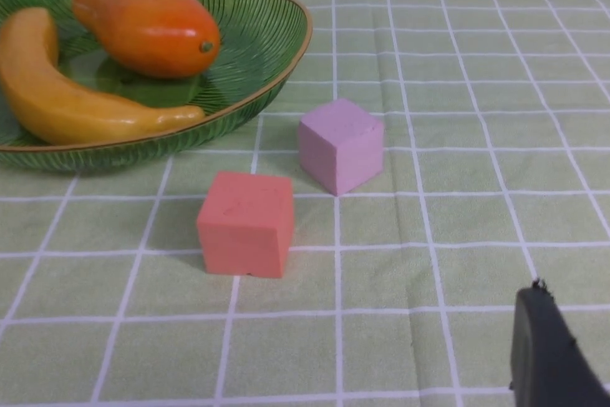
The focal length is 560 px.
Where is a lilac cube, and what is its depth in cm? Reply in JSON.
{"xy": [340, 144], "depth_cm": 30.0}
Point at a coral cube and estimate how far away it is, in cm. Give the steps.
Pixel: (246, 223)
Edges: (241, 274), (249, 174)
Apparent size = √((249 - 241)² + (274 - 174)²) = 100 px
Physical size ≈ 4.9 cm
Depth = focal length × physical size / apparent size = 560 × 4.9 / 100 = 27.4 cm
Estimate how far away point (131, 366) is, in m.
0.24
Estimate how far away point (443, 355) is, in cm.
24.9
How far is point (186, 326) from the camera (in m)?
0.26
